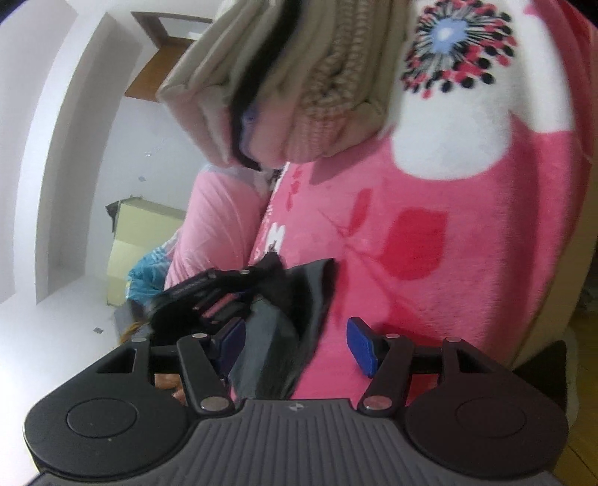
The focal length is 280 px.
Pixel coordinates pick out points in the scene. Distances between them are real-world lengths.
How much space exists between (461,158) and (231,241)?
821 millimetres

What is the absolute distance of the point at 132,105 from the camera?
213.6 cm

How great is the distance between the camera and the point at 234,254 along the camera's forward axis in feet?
2.994

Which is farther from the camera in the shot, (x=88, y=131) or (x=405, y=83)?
(x=88, y=131)

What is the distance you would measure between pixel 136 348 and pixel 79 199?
3221 mm

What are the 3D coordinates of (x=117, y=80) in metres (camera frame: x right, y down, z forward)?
(-1.829, -1.808, 1.983)

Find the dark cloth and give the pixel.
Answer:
(284,329)

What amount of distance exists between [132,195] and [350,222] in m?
2.820

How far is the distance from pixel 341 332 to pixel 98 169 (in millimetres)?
3073

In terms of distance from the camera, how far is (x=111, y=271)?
216.9 centimetres

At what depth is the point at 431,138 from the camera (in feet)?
0.496

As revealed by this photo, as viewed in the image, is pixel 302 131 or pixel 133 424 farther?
pixel 302 131

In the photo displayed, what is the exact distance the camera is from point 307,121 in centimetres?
24.3

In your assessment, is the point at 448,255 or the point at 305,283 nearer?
the point at 448,255

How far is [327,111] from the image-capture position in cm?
22.8

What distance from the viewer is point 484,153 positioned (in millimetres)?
122

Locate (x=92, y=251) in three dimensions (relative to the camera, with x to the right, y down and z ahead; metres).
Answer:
(-2.239, -0.062, 2.468)

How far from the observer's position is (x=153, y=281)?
1.087 meters
